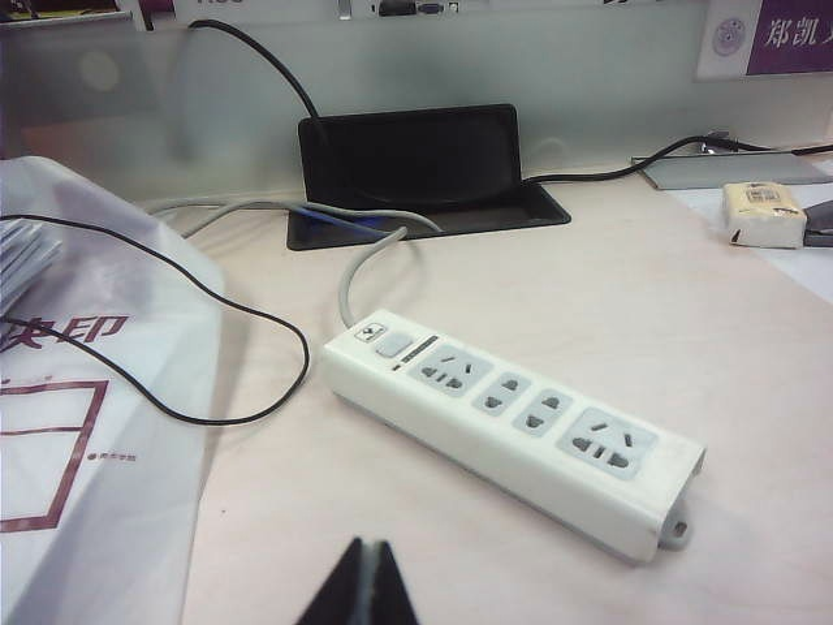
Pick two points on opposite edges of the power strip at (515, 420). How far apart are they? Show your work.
Physical size ~ 5.9 cm
Opposite edges: (489, 481), (536, 373)
Size in the image = sqrt((536 - 489)**2 + (481 - 373)**2) = 118 px
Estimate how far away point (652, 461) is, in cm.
25.1
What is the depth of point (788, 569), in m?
0.245
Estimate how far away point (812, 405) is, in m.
0.327
